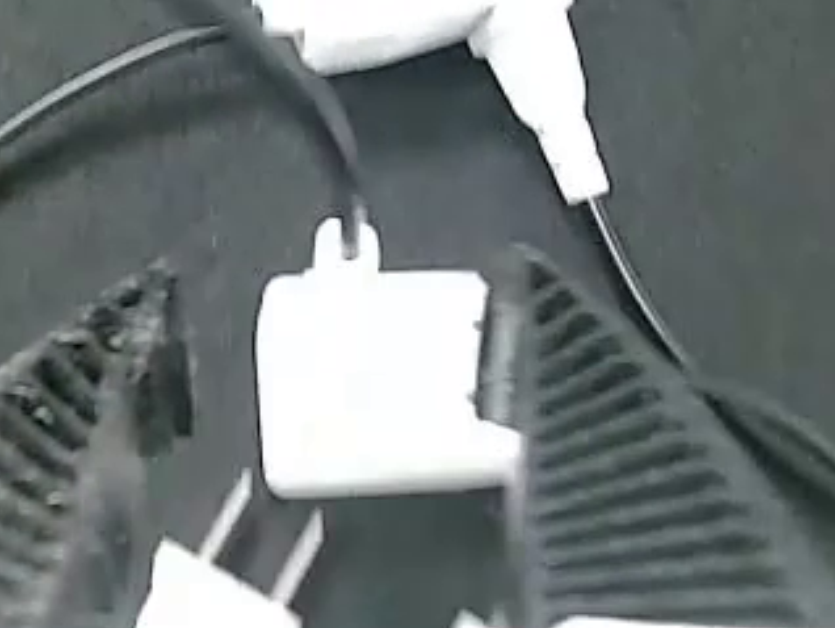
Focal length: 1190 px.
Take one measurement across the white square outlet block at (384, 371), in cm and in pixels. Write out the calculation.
Actual span ≈ 4.4 cm
Edge pixels: (377, 242), (392, 492)
Span in the image = √((392 − 377)² + (492 − 242)²) = 250 px
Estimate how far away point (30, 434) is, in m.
0.102
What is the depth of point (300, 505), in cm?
19.2
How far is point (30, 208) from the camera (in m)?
0.209
